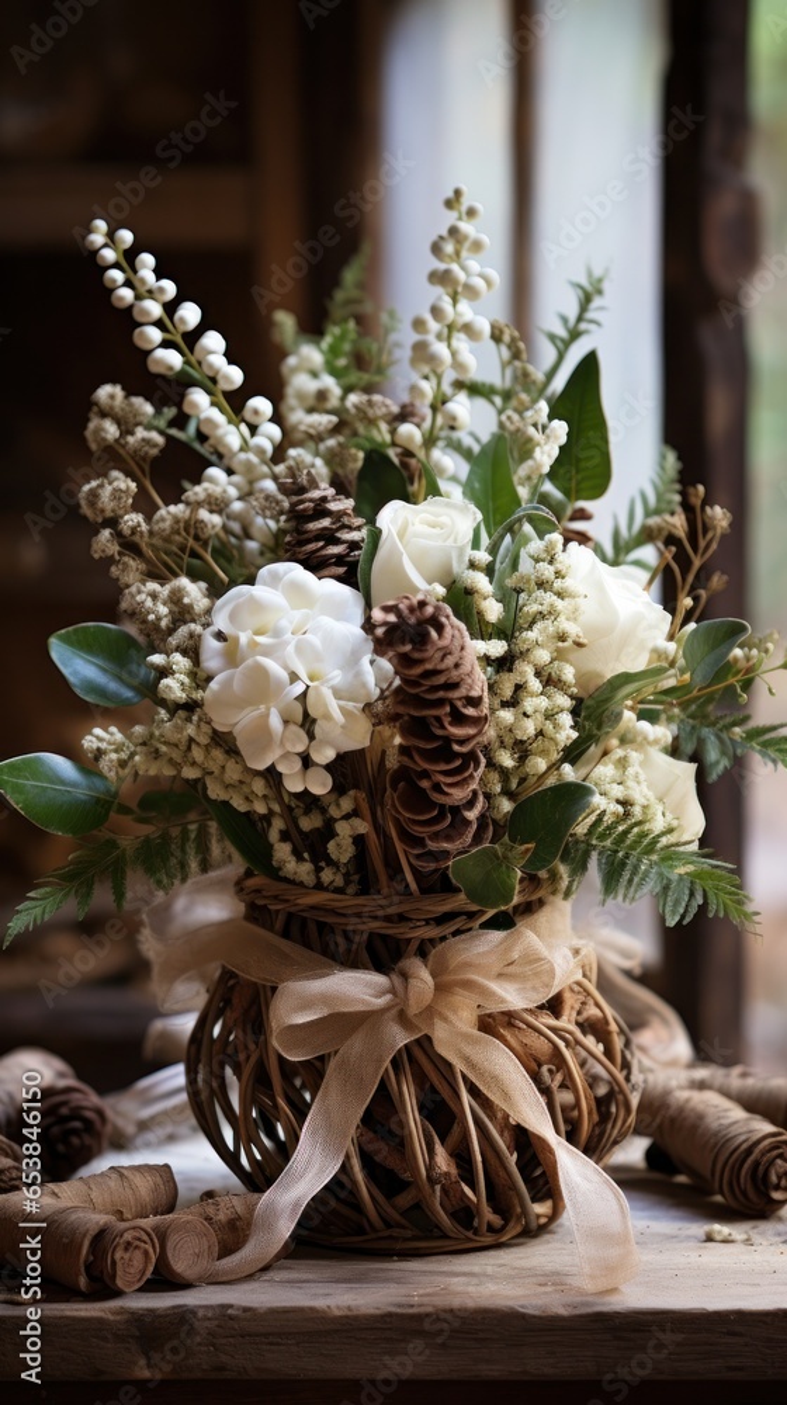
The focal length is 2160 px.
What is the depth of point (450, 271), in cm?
91.0
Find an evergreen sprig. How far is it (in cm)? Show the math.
Position in the image: (657, 873)
Opposite edges: (568, 843), (758, 915)
Size in pixels = √((758 − 568)² + (915 − 843)²) = 203 px
Real size ≈ 7.9 cm
Distance = focal length × real size ÷ size in pixels = 2160 × 7.9 ÷ 203 = 84.1 cm
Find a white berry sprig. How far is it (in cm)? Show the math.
Position in the image: (449, 329)
Opposite edges: (437, 475), (463, 186)
Size in pixels = √((463 − 437)² + (475 − 186)²) = 290 px
Real size ≈ 12.4 cm
Distance = focal length × real size ÷ size in pixels = 2160 × 12.4 ÷ 290 = 92.4 cm
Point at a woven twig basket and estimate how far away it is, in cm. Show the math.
Position in the image: (419, 1096)
Opposite edges: (200, 1020), (609, 1151)
Size in pixels = √((609 − 200)² + (1151 − 1020)²) = 429 px
Real size ≈ 17.6 cm
Distance = focal length × real size ÷ size in pixels = 2160 × 17.6 ÷ 429 = 88.6 cm
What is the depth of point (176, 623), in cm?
88.2
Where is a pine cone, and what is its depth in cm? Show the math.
Position in the image: (434, 729)
Opposite edges: (423, 595), (446, 864)
Size in pixels = √((446 − 423)² + (864 − 595)²) = 270 px
Real size ≈ 10.0 cm
Distance = focal length × real size ÷ size in pixels = 2160 × 10.0 ÷ 270 = 80.0 cm
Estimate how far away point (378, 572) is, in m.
0.844
